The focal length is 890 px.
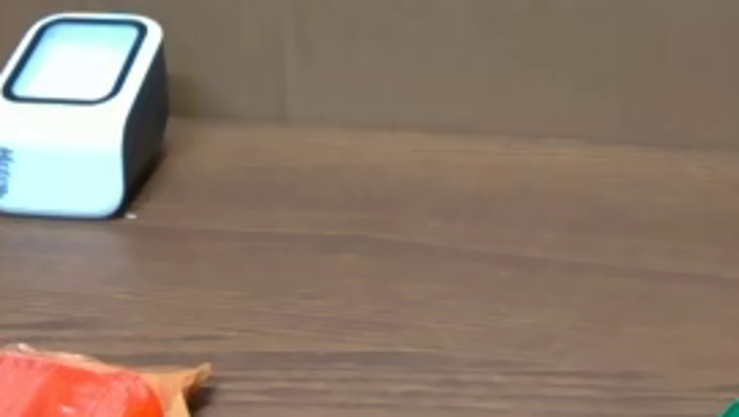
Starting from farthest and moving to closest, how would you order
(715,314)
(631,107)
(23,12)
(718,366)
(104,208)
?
(23,12)
(631,107)
(104,208)
(715,314)
(718,366)

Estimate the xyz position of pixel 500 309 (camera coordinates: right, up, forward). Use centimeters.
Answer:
(6.5, -5.0, 44.0)

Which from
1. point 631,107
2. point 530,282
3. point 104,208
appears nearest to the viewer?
point 530,282

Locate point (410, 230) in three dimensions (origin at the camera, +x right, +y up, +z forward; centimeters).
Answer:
(2.4, -1.2, 50.9)

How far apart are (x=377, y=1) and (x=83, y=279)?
267 mm

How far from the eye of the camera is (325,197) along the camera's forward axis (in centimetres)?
54.4

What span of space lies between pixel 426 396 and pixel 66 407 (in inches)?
5.72

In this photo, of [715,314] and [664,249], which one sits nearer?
[715,314]

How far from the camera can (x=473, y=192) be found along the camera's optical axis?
0.549m

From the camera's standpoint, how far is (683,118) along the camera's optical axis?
1.935 ft

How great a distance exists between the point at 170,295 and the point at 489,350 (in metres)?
0.163

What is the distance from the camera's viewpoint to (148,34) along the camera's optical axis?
55.7 cm

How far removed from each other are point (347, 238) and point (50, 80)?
20.1cm

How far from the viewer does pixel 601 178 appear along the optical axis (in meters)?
0.561

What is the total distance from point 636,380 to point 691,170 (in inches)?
8.96

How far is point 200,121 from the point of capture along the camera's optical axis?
0.649m

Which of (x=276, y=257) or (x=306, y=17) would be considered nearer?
(x=276, y=257)

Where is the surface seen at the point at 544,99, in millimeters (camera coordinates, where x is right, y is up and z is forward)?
(121, 75, 603)

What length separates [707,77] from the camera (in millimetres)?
573

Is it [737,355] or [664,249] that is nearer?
[737,355]

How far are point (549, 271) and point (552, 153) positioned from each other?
0.483 feet

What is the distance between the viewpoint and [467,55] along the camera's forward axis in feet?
1.965

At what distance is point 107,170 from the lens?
50.5 cm
